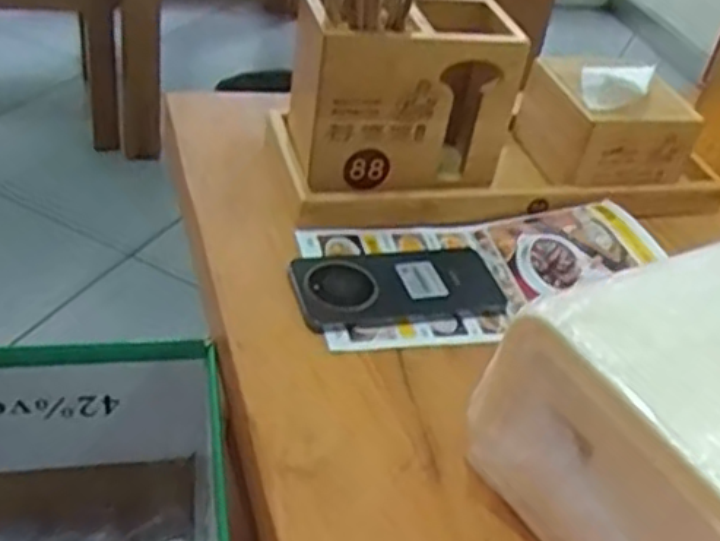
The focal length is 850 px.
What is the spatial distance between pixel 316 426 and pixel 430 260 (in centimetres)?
19.6

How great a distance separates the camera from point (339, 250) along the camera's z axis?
26.40 inches

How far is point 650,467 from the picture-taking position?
1.288 ft

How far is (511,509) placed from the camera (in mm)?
501

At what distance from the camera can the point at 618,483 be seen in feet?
1.36

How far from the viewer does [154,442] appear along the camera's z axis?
2.256 feet

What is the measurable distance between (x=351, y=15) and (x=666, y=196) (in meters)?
0.36

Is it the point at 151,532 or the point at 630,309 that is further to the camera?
the point at 151,532

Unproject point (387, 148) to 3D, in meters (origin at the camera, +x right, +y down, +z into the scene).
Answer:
(0.023, -0.099, 0.688)

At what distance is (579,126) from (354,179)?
206 mm

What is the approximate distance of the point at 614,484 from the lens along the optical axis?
419mm

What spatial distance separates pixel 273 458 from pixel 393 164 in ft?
0.94

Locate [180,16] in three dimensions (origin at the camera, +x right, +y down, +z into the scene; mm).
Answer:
(-522, -739, 2512)

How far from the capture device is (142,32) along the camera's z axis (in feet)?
5.88

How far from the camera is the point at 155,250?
1.77 m

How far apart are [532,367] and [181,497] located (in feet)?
1.28

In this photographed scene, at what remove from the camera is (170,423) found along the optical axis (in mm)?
680

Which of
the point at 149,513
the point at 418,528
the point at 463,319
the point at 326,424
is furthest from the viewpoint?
the point at 149,513

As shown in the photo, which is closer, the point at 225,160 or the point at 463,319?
the point at 463,319

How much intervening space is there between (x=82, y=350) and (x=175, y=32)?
6.610 feet

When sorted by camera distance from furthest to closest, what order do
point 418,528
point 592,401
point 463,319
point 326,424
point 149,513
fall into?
point 149,513
point 463,319
point 326,424
point 418,528
point 592,401

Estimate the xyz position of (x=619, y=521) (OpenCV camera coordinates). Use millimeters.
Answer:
(131, 126, 418)

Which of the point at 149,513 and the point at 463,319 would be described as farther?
the point at 149,513
